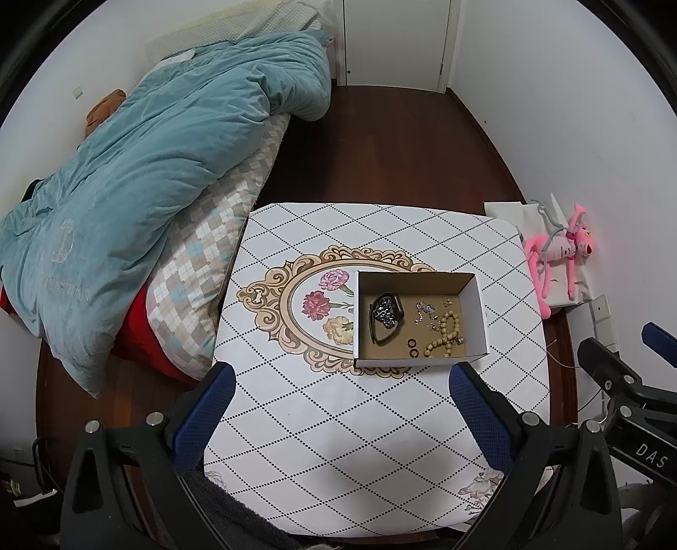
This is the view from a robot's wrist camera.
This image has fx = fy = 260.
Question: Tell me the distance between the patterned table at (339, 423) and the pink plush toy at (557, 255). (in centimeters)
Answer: 86.8 cm

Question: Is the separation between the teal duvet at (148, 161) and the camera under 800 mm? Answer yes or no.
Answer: Yes

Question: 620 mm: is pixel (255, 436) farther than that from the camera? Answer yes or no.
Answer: No

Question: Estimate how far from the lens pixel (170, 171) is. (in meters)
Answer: 0.352 m

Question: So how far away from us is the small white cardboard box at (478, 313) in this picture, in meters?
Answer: 0.324 m

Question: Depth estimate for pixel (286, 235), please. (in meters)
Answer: 0.462 m

